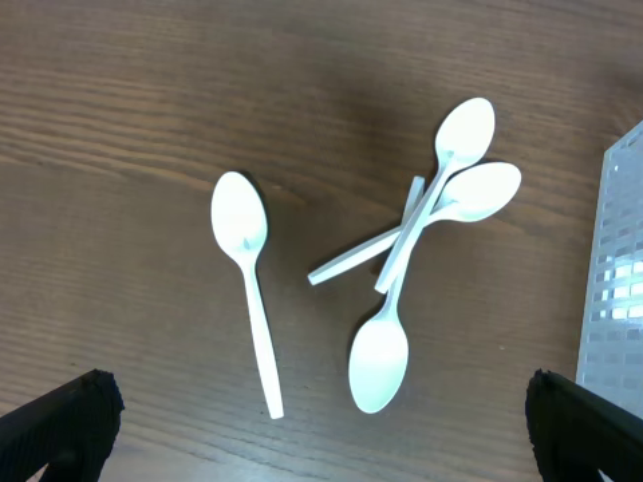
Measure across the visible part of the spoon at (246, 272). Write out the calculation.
Real span ≈ 15.0 cm
Edges: (232, 171), (263, 389)
Span in the image = √((263 - 232)² + (389 - 171)²) = 220 px
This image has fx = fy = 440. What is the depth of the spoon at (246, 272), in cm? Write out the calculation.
Distance = focal length × real span / span in the image = 440 × 15.0 / 220 = 30.0 cm
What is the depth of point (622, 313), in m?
0.26
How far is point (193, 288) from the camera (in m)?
0.30
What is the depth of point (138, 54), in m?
0.34
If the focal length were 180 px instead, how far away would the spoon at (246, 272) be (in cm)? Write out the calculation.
Distance = focal length × real span / span in the image = 180 × 15.0 / 220 = 12.3 cm
